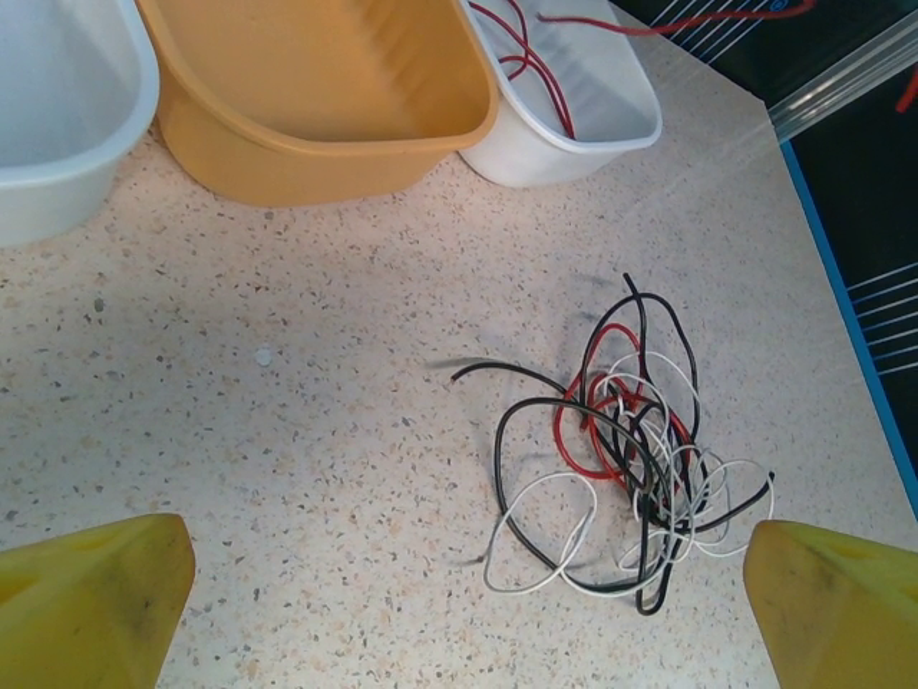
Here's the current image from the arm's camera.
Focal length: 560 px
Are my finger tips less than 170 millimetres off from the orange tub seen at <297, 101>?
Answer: Nope
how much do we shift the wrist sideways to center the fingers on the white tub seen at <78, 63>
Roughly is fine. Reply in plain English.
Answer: I'd say 156 millimetres left.
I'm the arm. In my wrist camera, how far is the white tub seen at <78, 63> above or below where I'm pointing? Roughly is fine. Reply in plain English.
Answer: Target offset 72 millimetres up.
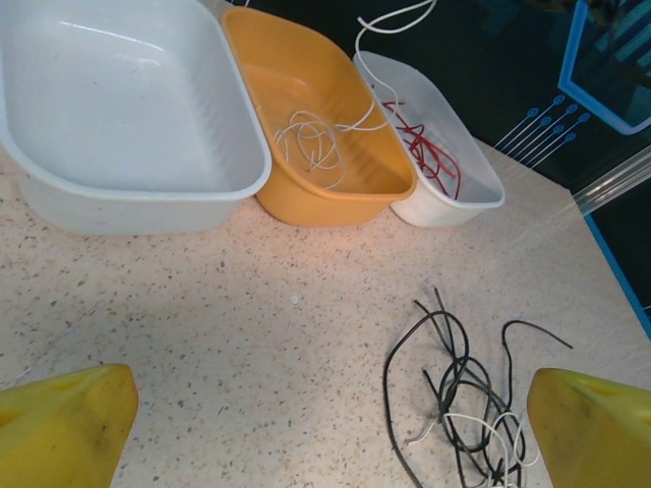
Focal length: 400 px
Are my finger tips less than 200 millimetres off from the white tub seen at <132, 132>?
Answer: Nope
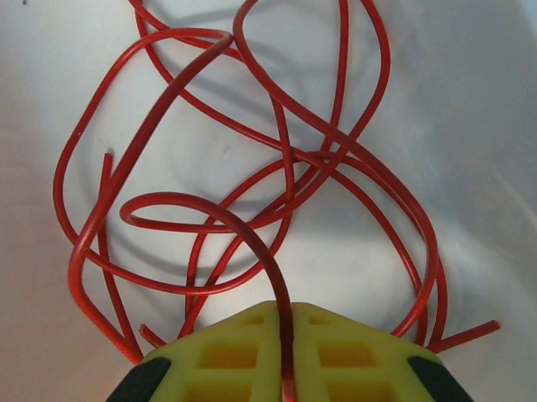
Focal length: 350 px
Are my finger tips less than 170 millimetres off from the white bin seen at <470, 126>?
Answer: Yep
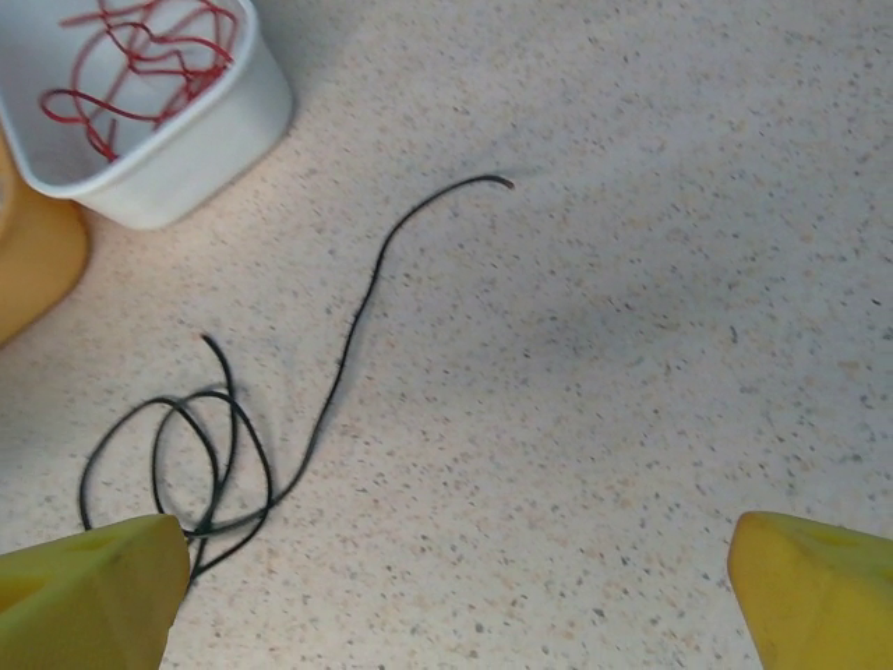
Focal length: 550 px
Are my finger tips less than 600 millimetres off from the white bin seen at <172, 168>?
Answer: Yep
